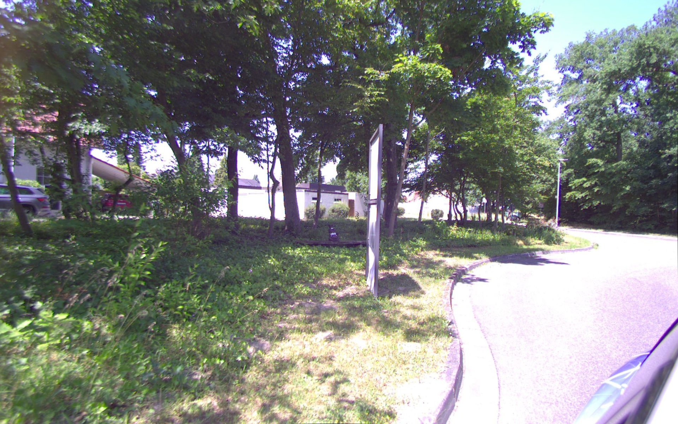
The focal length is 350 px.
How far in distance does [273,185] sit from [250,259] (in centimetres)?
452

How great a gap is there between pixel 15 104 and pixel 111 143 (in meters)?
2.53

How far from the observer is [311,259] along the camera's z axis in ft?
24.5

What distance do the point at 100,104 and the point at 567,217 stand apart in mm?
41910

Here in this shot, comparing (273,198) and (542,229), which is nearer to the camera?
(273,198)

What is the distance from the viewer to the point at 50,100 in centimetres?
705

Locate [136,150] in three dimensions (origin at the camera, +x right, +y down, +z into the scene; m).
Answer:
(-7.04, -1.96, 12.46)

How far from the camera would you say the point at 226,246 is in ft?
29.5

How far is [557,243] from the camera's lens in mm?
15367

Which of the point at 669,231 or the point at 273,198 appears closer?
the point at 273,198

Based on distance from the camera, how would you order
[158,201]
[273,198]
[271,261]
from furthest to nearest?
[273,198] > [271,261] > [158,201]

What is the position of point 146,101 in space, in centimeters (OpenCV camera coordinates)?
(-221, -120, 412)

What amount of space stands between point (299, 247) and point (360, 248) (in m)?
2.10

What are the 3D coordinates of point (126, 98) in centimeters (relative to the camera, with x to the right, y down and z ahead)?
(-235, -119, 397)

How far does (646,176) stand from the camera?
27536 millimetres

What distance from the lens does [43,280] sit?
501cm

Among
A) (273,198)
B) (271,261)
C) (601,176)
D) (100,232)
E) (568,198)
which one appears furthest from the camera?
(568,198)

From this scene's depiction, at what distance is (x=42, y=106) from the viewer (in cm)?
805

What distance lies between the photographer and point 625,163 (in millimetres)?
28501

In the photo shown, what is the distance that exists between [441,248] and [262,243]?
240 inches

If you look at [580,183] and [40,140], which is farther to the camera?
[580,183]

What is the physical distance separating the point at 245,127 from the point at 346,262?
4139mm

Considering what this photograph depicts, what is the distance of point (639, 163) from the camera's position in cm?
2830
